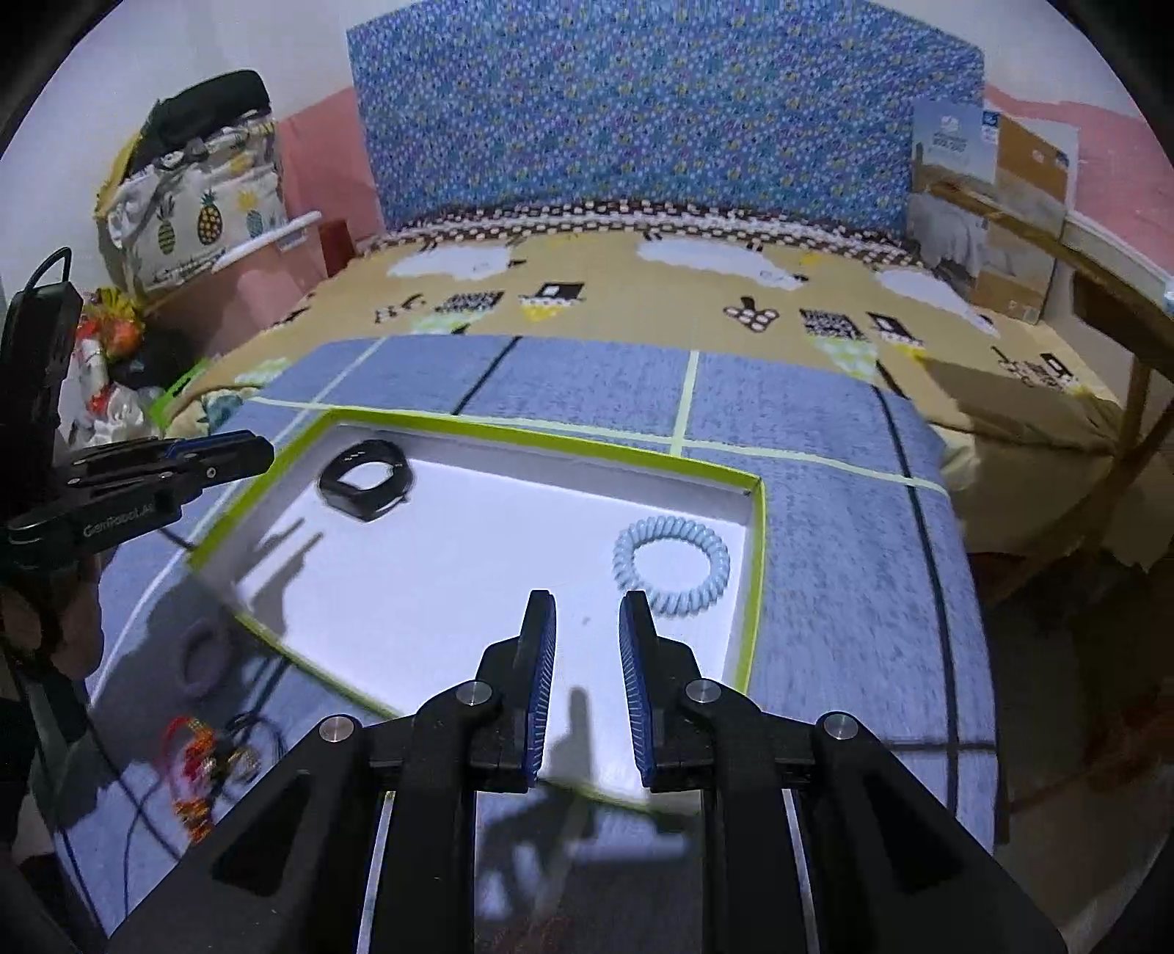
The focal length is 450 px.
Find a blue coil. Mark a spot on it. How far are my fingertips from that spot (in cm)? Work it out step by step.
Where the fingertips would meet: at (587, 617), depth ≈ 12.9 cm
Blue coil: at (654, 528), depth ≈ 21.9 cm
Forward = object depth - fingertip depth = 21.9 - 12.9 = 9.0 cm
Right of the fingertips ≈ 3.3 cm
Down from the fingertips ≈ -1.9 cm
Straight-line distance = √(forward² + right² + down²) = √(9.0² + 3.3² + (-1.9)²) = 9.8 cm
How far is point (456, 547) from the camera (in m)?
0.225
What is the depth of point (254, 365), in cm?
58.3
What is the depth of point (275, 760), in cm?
14.0
